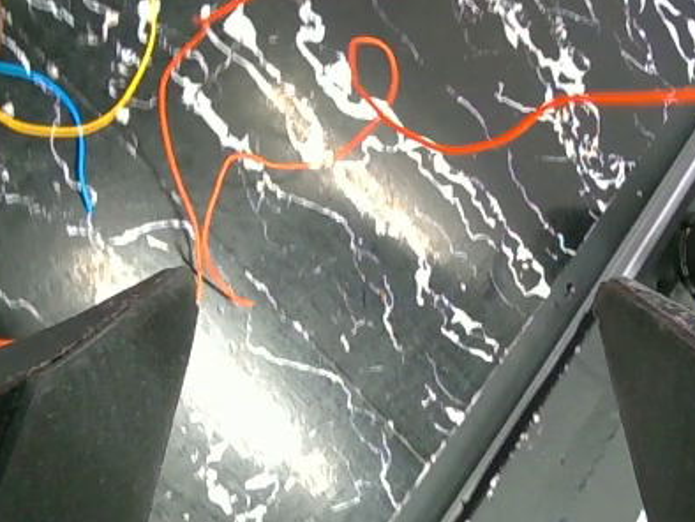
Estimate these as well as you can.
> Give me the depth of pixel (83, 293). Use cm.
33.0 cm
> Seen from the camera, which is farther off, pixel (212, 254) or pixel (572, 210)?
pixel (572, 210)
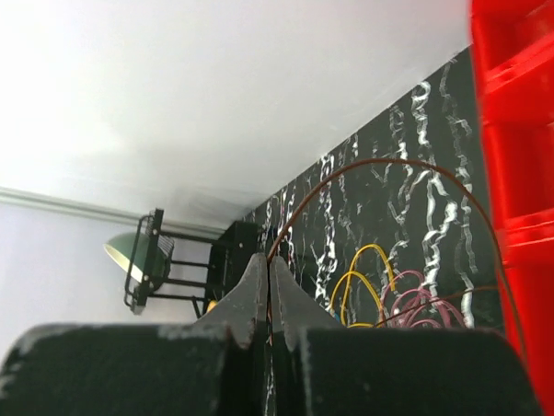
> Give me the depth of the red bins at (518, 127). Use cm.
30.8 cm
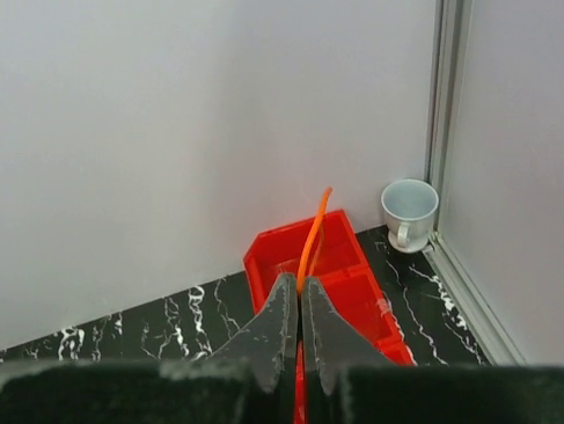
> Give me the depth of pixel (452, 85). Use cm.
58.4 cm
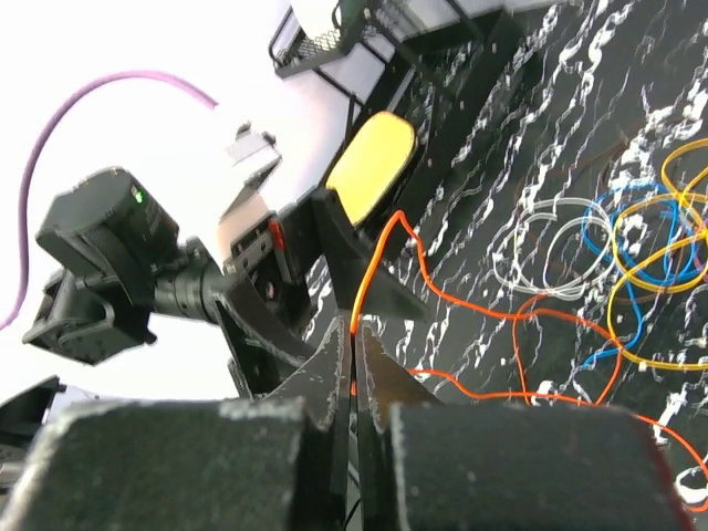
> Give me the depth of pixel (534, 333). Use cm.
46.7 cm
